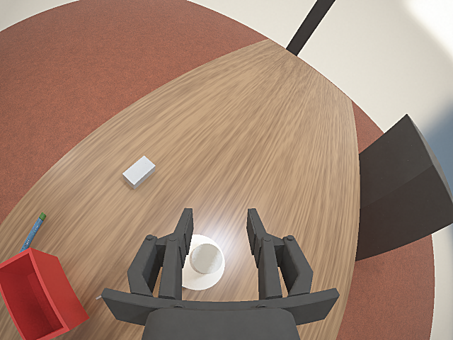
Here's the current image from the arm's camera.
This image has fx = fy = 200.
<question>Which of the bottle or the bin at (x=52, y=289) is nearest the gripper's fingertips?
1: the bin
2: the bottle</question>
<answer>2</answer>
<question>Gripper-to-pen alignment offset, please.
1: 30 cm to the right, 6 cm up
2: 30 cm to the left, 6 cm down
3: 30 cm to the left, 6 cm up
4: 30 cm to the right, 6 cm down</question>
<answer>2</answer>
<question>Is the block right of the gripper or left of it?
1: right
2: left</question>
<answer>2</answer>
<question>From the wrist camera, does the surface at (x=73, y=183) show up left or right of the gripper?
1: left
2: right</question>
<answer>1</answer>
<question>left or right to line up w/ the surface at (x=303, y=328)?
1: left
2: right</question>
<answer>2</answer>
